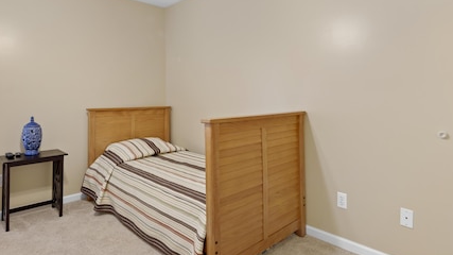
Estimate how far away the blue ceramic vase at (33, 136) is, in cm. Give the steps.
Endpoints: (31, 116), (31, 155)
Real size ≈ 37.5 cm
Size in pixels = 155 - 116 = 39 px
Focal length ≈ 280 px
Depth = focal length × real size / size in pixels = 280 × 37.5 / 39 = 269.2 cm
